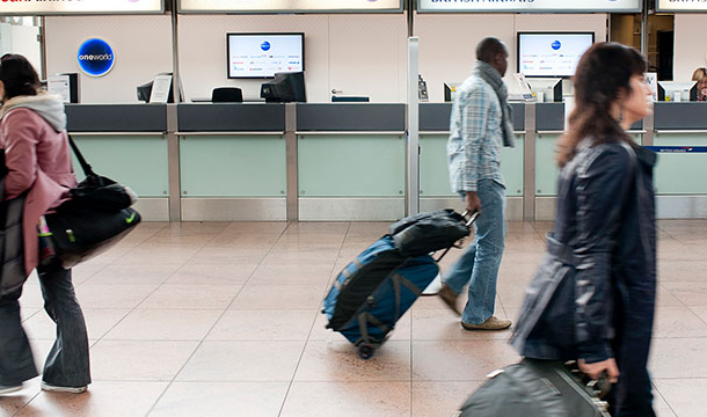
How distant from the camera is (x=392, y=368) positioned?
444cm

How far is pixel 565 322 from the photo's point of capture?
7.82 ft

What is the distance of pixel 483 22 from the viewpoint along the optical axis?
11758mm

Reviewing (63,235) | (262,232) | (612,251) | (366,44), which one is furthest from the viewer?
(366,44)

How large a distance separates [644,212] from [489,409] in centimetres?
66

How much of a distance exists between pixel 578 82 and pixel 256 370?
8.15ft

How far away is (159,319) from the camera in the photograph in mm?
5399

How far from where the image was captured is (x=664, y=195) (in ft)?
29.4

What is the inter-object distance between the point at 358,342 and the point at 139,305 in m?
1.80

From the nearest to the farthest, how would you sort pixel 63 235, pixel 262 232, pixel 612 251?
pixel 612 251
pixel 63 235
pixel 262 232

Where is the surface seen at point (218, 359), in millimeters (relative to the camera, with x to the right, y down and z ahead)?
(-685, 767, 4606)

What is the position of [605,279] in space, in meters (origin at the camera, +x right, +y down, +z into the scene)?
(0.65, 0.19, 2.33)

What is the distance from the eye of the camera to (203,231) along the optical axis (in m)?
8.57

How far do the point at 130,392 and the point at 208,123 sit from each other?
5160 mm

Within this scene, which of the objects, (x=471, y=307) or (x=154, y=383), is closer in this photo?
(x=154, y=383)

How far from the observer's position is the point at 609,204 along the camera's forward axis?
92.0 inches

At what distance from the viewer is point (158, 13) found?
9.00 m

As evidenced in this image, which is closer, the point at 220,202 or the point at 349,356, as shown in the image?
the point at 349,356

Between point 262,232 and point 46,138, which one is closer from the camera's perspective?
point 46,138

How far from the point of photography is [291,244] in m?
7.80

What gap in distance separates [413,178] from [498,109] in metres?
2.03

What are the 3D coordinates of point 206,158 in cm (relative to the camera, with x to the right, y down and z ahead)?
(-147, -51, 906)

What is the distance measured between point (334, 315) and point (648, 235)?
2.41m
